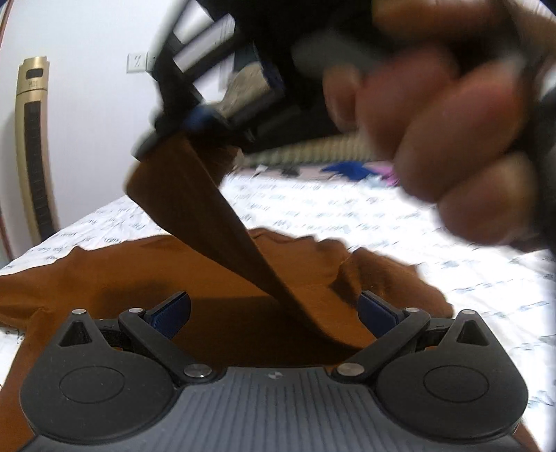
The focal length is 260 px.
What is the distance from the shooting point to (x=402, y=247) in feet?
1.279

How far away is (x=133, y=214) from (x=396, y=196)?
0.616 m

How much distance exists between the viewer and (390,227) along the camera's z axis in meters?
0.463

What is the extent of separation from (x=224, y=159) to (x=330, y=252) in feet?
0.732

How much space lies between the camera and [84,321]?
0.242 feet

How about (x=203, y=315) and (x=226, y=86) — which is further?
(x=226, y=86)

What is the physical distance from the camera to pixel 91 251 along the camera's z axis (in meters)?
0.283

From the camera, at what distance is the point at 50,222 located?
67.2 cm

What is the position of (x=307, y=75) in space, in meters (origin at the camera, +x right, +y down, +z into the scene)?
(0.017, -0.078, 0.115)

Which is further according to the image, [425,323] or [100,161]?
[100,161]

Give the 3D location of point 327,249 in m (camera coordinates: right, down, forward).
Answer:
(0.073, 0.026, 0.350)

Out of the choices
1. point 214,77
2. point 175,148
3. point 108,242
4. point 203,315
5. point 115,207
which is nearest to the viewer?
point 175,148

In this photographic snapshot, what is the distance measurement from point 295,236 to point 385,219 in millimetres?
212

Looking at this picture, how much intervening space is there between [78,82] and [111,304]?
1.079 metres

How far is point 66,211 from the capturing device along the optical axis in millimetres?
877

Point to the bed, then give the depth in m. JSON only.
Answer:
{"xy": [347, 211], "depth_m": 0.527}

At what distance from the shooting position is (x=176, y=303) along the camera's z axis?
117mm

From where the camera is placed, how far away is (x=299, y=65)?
11.1 centimetres
